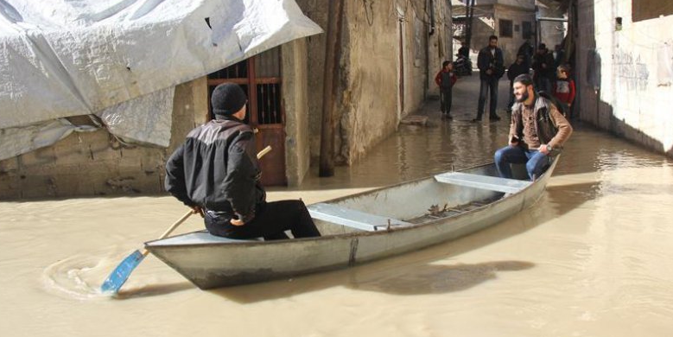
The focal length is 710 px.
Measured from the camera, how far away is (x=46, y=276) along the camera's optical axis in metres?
5.54

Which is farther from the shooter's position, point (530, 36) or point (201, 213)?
point (530, 36)

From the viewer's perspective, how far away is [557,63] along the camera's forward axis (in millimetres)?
16437

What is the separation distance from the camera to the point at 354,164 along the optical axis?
10184mm

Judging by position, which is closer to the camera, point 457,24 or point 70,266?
point 70,266

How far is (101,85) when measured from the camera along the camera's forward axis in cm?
792

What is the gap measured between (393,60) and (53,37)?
24.4ft

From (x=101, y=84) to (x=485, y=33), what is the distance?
25128 mm

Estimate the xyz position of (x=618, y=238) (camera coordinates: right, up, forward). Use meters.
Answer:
(2.46, -0.61, 6.18)

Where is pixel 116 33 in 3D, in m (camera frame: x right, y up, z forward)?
(-2.40, 1.47, 7.82)

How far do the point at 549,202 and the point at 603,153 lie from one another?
368 centimetres

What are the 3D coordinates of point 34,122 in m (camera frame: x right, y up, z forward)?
(-3.35, 0.51, 7.99)

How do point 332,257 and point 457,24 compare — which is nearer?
point 332,257

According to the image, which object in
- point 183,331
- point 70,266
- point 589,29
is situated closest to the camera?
point 183,331

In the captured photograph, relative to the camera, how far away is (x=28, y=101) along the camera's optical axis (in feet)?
25.8

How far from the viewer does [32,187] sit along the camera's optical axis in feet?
27.5

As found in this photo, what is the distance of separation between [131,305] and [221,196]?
106 cm

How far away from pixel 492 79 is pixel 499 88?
6.52 meters

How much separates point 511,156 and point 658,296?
10.5 feet

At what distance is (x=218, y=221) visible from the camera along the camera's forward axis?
15.7ft

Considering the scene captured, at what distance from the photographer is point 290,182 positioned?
872 centimetres

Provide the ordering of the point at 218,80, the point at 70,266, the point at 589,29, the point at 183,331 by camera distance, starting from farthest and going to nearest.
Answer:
the point at 589,29 > the point at 218,80 > the point at 70,266 > the point at 183,331

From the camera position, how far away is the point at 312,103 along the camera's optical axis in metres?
9.47
